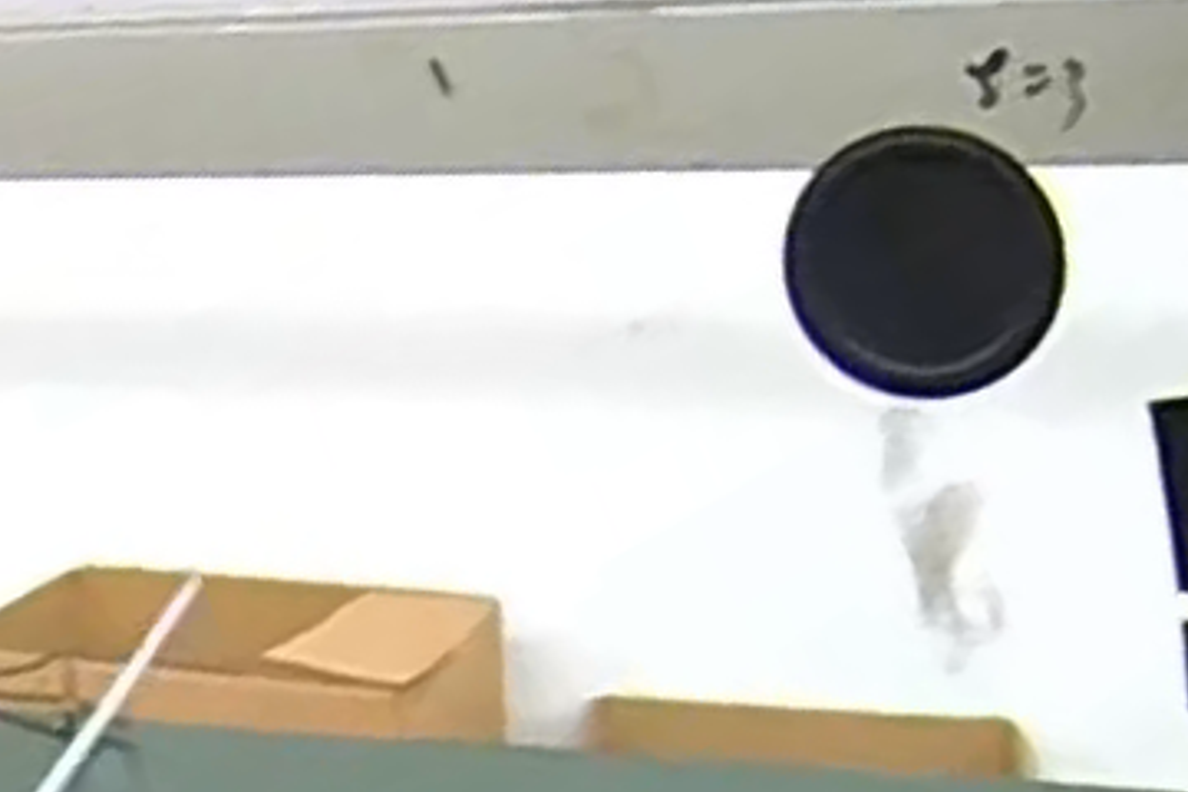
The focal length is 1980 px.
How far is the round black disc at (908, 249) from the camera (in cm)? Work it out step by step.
Opposite edges: (782, 265), (1068, 265)
Real size ≈ 6.7 cm
Apparent size = 1068 − 782 = 286 px
Depth = focal length × real size / apparent size = 1980 × 6.7 / 286 = 46.4 cm
